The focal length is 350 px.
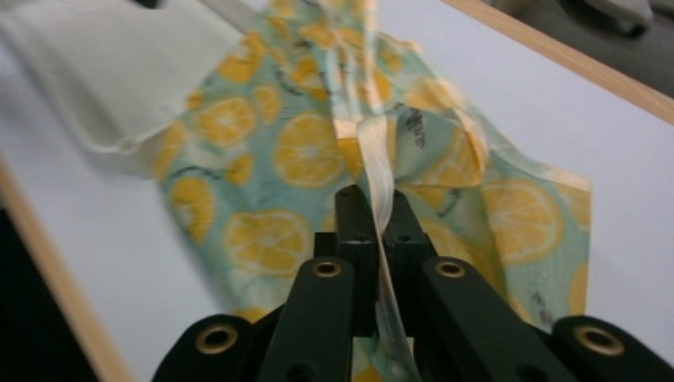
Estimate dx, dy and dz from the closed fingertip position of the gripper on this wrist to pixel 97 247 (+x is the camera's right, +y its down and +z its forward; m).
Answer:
(-0.186, 0.036, 0.142)

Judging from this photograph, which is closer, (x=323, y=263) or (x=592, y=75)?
(x=323, y=263)

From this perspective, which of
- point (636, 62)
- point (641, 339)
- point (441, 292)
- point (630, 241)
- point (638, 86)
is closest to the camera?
point (441, 292)

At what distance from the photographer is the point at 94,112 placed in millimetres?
319

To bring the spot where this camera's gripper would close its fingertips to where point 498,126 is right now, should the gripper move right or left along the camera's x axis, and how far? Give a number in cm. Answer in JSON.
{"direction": "right", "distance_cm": 14.8}

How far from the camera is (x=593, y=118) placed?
0.35 m

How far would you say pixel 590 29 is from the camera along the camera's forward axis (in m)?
1.52

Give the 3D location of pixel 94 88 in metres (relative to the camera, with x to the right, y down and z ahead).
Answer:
(-0.237, -0.100, 0.336)

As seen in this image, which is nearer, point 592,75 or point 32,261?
point 32,261

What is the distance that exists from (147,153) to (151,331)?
0.13 meters

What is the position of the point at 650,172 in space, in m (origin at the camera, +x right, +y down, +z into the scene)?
(0.286, -0.016, 0.312)

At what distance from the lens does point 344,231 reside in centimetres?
8.6

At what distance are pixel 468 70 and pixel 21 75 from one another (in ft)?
1.51

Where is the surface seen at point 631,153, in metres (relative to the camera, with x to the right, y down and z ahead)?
(0.278, -0.035, 0.323)

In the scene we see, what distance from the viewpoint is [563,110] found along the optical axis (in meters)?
0.35

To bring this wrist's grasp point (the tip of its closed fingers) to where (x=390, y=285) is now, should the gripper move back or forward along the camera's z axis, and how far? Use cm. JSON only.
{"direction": "back", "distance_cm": 3.1}

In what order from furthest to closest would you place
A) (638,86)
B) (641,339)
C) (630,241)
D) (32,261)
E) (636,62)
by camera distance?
1. (636,62)
2. (638,86)
3. (32,261)
4. (630,241)
5. (641,339)

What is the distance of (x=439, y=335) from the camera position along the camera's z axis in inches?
2.44

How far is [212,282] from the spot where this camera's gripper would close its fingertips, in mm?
172

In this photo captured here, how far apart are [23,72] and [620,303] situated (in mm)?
566

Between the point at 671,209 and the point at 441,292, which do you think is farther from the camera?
the point at 671,209

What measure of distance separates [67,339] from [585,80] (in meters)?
0.58

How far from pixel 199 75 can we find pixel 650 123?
18.07 inches

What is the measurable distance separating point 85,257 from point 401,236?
0.26 m

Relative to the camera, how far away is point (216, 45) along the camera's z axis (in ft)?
1.24

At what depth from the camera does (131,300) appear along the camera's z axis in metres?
0.24

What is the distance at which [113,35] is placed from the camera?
380 mm
